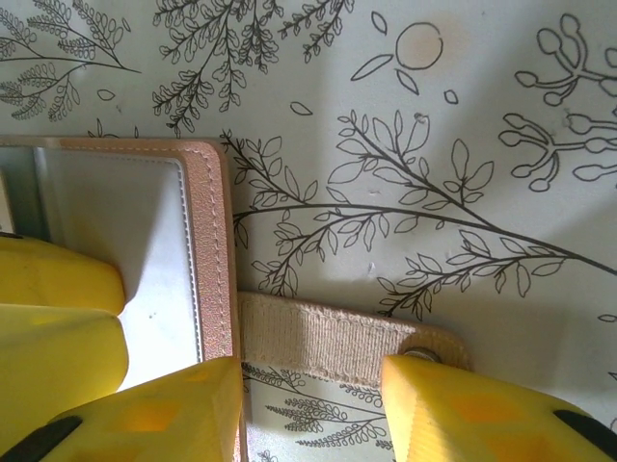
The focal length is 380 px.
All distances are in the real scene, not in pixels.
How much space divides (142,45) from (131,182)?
0.036 m

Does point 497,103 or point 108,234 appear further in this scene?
point 108,234

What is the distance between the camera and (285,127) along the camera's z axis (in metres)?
0.089

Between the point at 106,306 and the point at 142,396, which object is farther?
the point at 106,306

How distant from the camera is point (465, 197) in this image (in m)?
0.078

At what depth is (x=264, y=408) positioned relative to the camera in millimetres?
114

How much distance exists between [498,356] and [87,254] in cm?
12.3

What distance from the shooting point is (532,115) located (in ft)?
0.228

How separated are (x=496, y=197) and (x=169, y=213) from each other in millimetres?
81

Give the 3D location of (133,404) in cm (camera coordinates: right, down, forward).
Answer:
(-3.3, 3.2, 6.9)

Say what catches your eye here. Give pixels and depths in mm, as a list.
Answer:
- beige strap (318, 337): 100 mm

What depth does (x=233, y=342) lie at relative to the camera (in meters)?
0.103

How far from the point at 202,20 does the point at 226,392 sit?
0.086 m

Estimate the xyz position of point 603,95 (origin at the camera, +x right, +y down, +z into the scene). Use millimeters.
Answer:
(51, -24, 65)

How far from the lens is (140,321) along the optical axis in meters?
0.119

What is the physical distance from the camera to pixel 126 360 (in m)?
0.121

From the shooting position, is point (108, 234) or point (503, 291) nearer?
point (503, 291)

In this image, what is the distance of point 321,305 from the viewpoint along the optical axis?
0.097 meters
